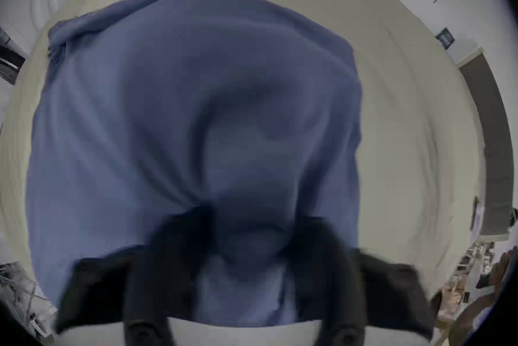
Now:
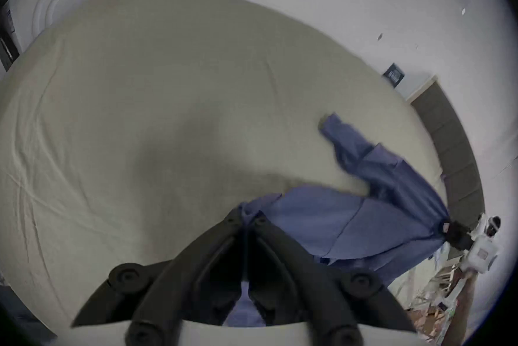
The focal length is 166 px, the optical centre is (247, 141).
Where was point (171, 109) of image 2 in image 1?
[371, 104]
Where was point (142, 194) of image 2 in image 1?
[372, 222]
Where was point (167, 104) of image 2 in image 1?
[365, 97]
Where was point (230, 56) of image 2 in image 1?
[370, 25]
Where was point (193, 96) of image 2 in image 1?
[378, 83]
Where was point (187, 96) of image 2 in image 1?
[374, 83]
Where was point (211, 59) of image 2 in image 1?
[361, 28]
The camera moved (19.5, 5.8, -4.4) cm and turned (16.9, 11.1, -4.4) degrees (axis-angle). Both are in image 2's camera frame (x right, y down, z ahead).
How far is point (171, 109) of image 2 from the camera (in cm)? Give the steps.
In image 1: (371, 104)
Lens distortion: too large to triangulate
Depth by eye ≈ 20.2 cm
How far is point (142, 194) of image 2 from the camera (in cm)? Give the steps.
In image 1: (372, 222)
Lens distortion: too large to triangulate
Depth by eye ≈ 14.8 cm
